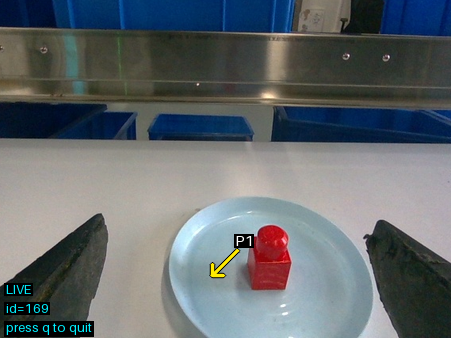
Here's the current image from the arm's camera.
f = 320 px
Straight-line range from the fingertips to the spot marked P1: 0.225 m.
